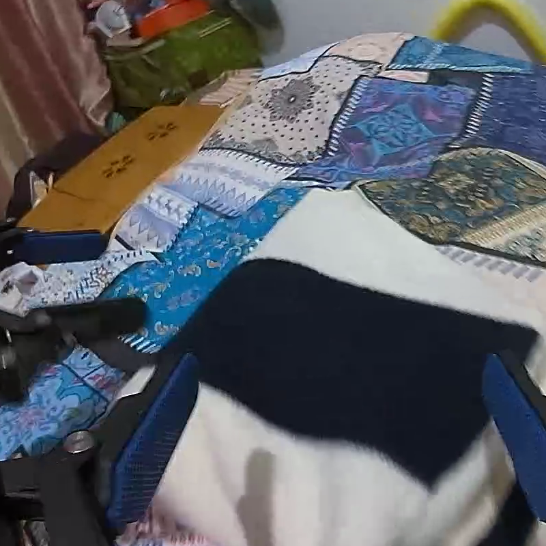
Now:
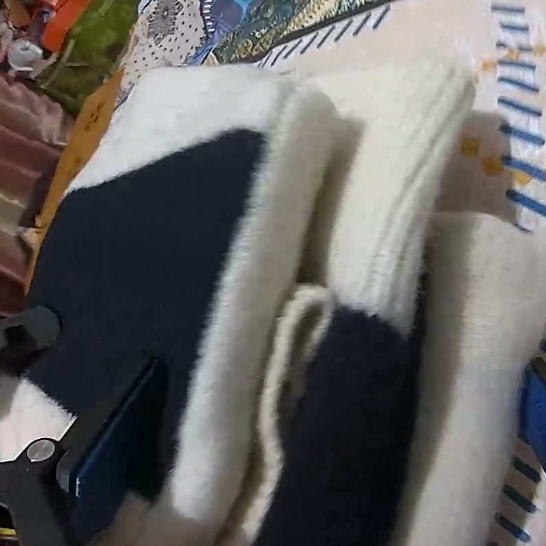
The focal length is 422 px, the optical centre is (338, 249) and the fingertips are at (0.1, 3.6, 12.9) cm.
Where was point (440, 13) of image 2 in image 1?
out of view
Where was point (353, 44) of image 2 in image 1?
[515, 284]
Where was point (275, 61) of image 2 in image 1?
[456, 258]
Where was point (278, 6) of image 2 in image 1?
[450, 206]
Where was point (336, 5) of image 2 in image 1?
[505, 244]
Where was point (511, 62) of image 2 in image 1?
out of view
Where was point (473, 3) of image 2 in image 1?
out of view
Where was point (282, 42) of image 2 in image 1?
[458, 245]
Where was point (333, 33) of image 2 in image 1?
[501, 266]
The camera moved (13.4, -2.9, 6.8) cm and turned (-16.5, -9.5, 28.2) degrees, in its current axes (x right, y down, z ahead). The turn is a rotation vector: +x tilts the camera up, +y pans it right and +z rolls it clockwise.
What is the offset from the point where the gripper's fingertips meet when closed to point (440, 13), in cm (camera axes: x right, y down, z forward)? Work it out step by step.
In image 1: out of view, so can't triangulate
Depth ≈ 14.5 cm
Right of the camera ≈ 4.1 cm
Down from the camera ≈ -9.4 cm
Offset = (right, down, depth) - fingertips = (4.1, -9.4, 14.5) - (0.1, 3.6, 12.9) = (4.0, -13.0, 1.6) cm
Between the fingers? no
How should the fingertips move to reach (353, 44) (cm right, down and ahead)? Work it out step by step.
In image 1: (515, 284)
Lens distortion: too large to triangulate
Depth ≈ 16.8 cm
Right of the camera ≈ 0.7 cm
Down from the camera ≈ -8.9 cm
Offset = (right, down, depth) - fingertips = (0.7, -8.9, 16.8) - (0.1, 3.6, 12.9) = (0.6, -12.5, 3.9) cm
Between the fingers? no
